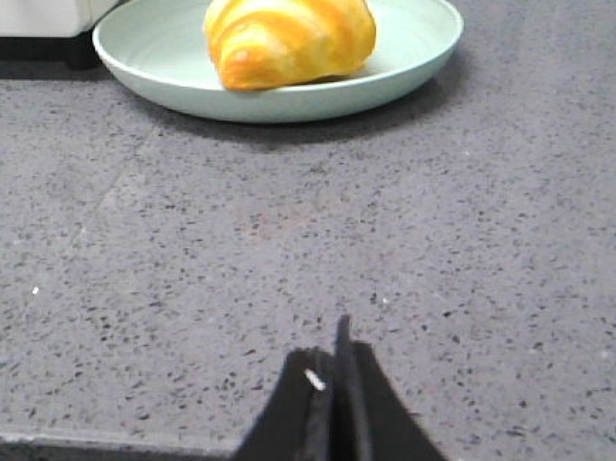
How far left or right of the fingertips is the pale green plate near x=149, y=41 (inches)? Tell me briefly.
Best guess: 4.0 inches left.
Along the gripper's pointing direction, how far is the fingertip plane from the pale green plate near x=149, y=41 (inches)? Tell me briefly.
Around 12.2 inches to go.
